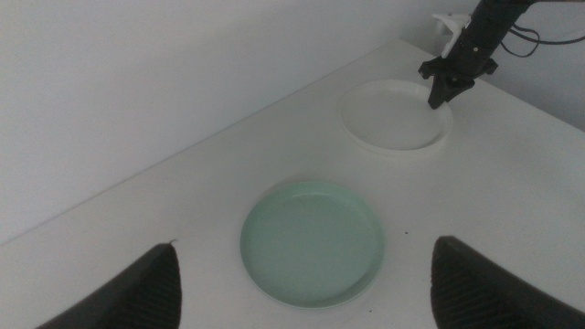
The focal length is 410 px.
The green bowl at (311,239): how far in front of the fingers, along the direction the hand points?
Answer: 37.7 centimetres
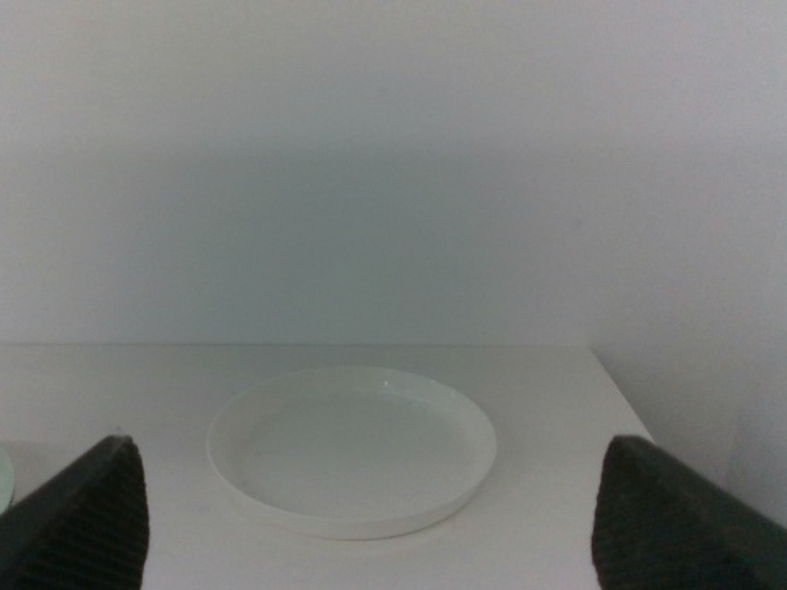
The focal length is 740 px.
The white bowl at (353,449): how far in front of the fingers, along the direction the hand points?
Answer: 33.4 centimetres
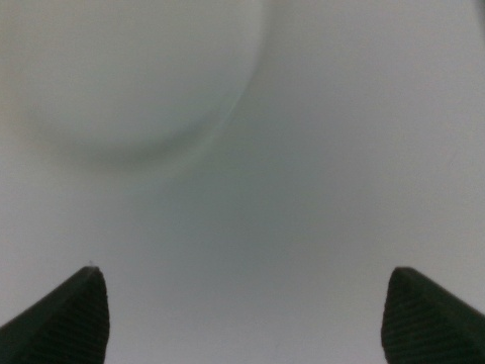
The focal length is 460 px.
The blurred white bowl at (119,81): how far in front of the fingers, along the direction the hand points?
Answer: 19.2 centimetres
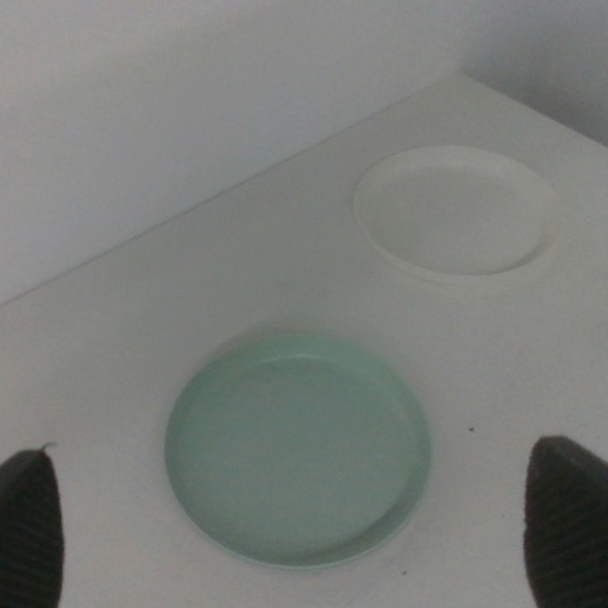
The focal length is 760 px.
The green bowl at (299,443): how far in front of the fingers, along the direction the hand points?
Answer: 37.7 centimetres
